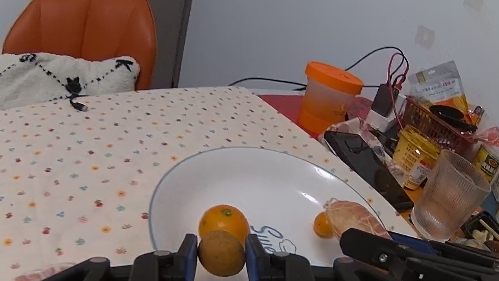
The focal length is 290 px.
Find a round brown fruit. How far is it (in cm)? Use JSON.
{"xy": [220, 252], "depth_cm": 14.3}
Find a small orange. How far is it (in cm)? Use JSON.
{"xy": [226, 218], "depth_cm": 21.4}
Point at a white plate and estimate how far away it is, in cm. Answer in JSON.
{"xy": [279, 190], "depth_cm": 29.5}
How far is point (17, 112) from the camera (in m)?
0.348
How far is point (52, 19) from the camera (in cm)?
66.7
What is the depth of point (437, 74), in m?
0.566
